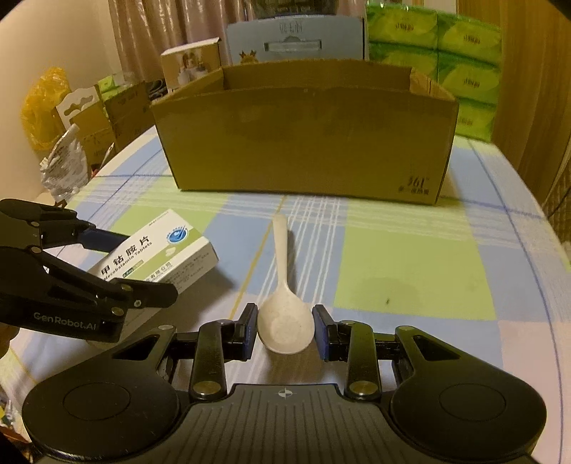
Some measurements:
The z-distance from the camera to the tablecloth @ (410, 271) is 232 mm.
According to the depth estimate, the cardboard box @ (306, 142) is 261 mm from the camera.
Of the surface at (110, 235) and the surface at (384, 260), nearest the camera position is the surface at (110, 235).
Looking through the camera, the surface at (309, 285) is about 229 mm away.
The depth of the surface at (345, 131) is 240 mm.
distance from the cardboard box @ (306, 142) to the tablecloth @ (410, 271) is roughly 165 mm
